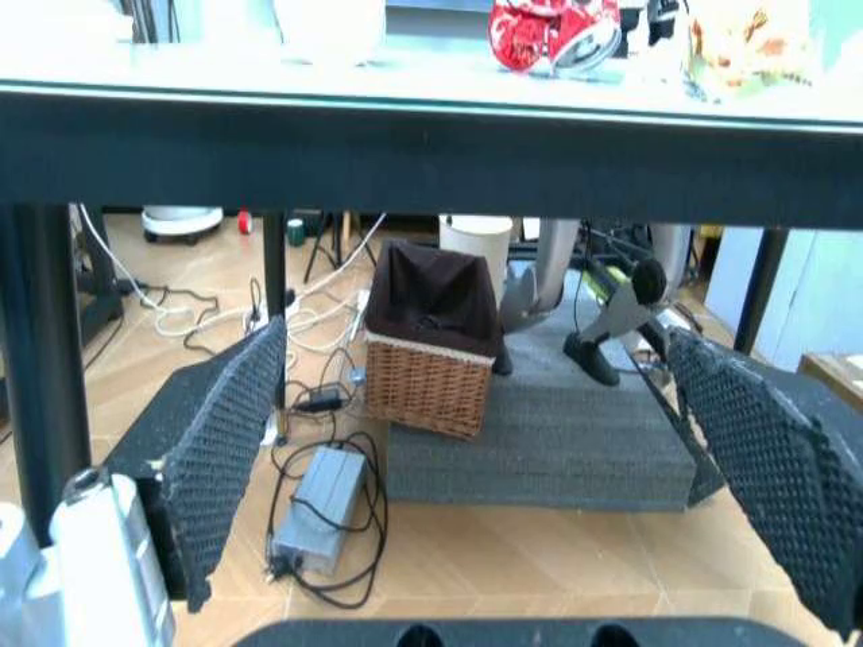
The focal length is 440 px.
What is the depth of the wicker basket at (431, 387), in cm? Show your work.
True size ≈ 27.9 cm
Opposite edges: (368, 374), (484, 399)
Size in pixels = √((484 - 368)² + (399 - 374)²) = 119 px
Distance from the camera = focal length × true size / size in pixels = 440 × 27.9 / 119 = 103.2 cm
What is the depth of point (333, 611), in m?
0.852
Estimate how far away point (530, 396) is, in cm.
121.1
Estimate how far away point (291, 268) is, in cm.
206.3
